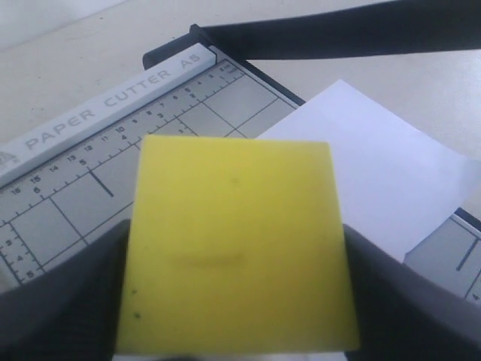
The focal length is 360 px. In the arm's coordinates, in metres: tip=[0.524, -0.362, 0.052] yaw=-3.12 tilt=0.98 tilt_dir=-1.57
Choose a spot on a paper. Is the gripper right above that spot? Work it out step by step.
Paper: pixel (401, 182)
Where the gripper would land: (234, 249)
Error right in the image ~ 0.093 m
Error up in the image ~ 0.061 m
Image right, in the arm's axes = (cos(yaw), sin(yaw)) = (cos(-3.12), sin(-3.12)) = (-1.000, -0.022)
Image up, in the arm's axes = (-sin(yaw), cos(yaw)) = (0.022, -1.000)
Move = error right * image right + error up * image up = 0.093 * (-1.000, -0.022) + 0.061 * (0.022, -1.000) = (-0.092, -0.063) m
Target = tip + move = (0.524, -0.362) + (-0.092, -0.063) = (0.432, -0.425) m
Length of the move = sqrt((-0.092)**2 + (-0.063)**2) = 0.112 m
Lined up (within 0.02 m)? 0.112 >= 0.02, so no
